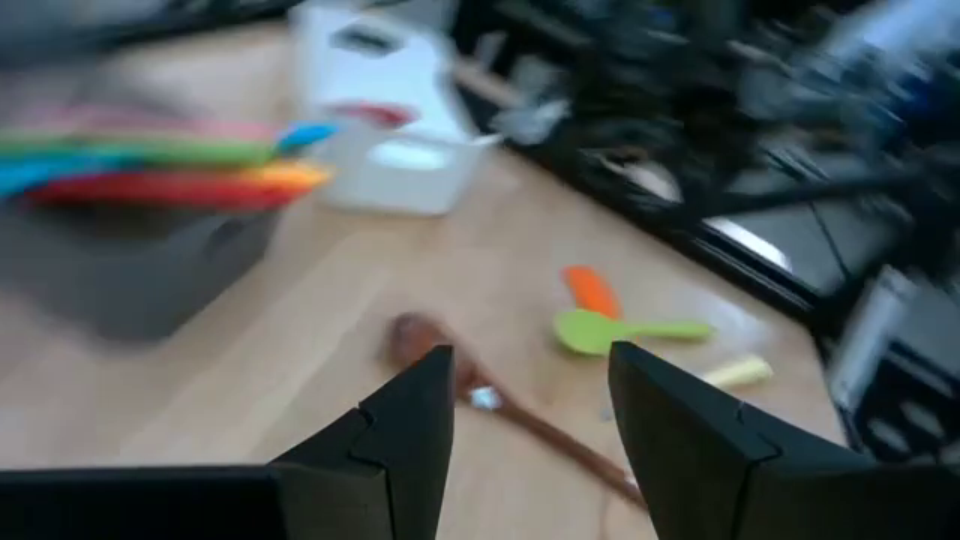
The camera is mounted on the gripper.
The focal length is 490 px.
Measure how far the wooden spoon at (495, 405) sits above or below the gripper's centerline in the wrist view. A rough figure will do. 13 centimetres down.
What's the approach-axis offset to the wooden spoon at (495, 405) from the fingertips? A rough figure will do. 16 centimetres.
